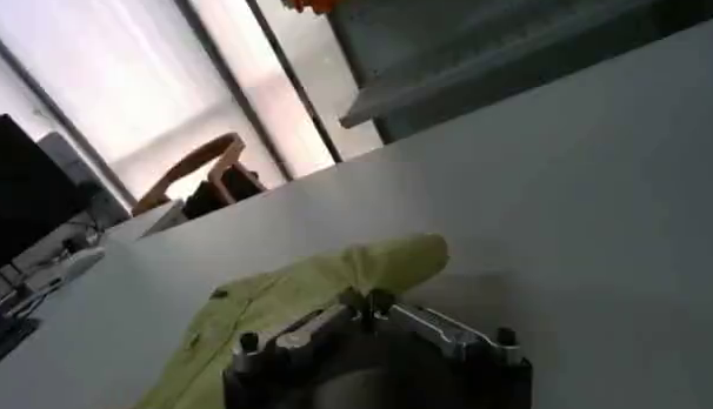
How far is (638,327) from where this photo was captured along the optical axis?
0.199 m

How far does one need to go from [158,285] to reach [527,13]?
119.4 centimetres

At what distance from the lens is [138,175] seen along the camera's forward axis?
251.7 cm

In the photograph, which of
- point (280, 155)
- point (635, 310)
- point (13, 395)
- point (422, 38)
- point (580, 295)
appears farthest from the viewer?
point (280, 155)

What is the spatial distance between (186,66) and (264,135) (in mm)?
509

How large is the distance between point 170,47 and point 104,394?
1.934 m

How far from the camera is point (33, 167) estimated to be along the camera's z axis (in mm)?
1109

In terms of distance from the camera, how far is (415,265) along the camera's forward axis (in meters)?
0.252

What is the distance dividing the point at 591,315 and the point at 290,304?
0.660ft

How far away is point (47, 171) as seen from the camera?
3.725 ft

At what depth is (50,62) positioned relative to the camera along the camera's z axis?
219.6 cm

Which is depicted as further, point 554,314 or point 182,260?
point 182,260

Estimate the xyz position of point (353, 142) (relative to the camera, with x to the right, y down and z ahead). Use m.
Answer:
(-0.015, -0.295, 1.890)

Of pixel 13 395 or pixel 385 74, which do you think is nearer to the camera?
pixel 13 395

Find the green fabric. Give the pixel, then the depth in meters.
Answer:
(292, 304), 0.295 meters

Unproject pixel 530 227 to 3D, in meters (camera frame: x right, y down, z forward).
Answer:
(0.135, 0.018, 0.302)

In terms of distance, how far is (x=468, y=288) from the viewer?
0.915 feet

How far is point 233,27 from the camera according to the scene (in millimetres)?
1780
